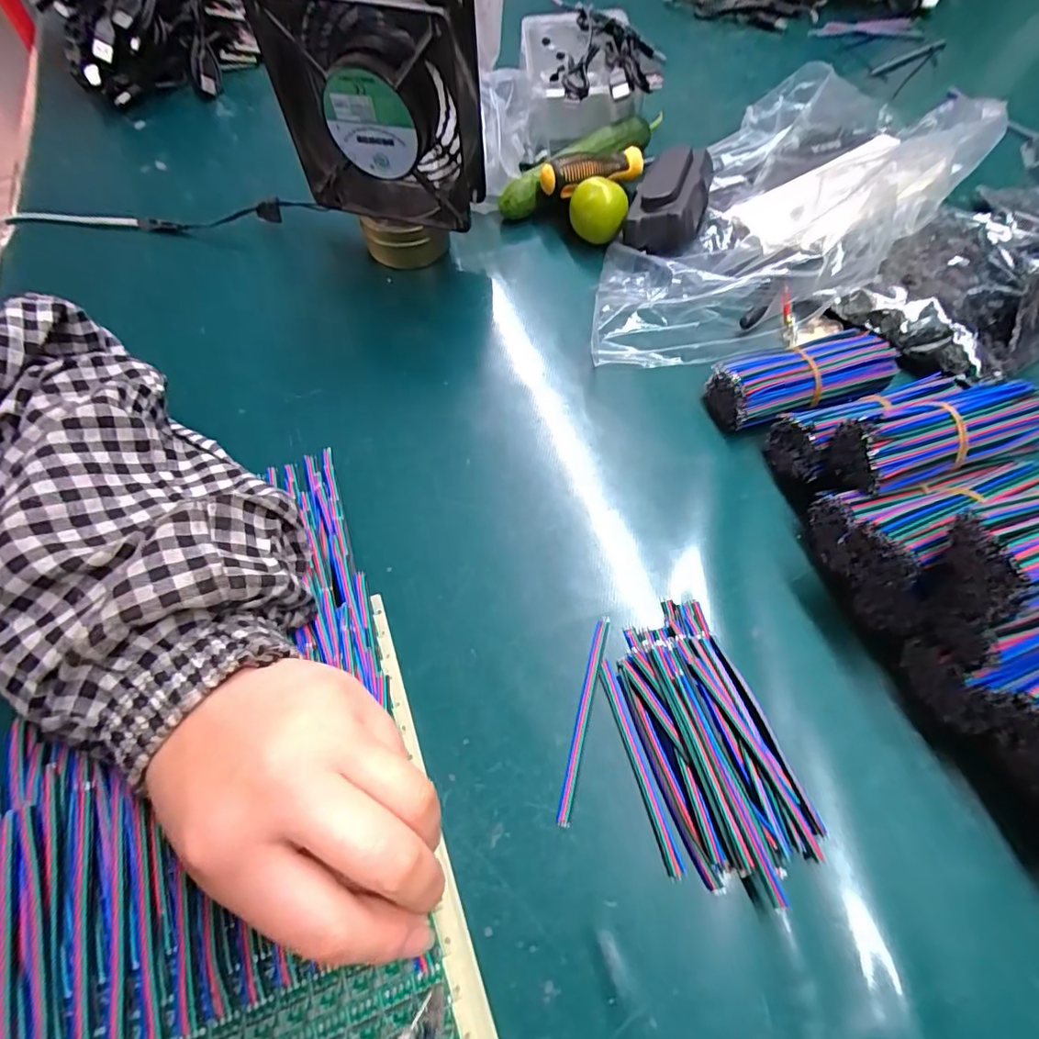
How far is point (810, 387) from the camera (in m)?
0.306
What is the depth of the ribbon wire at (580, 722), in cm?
25.5
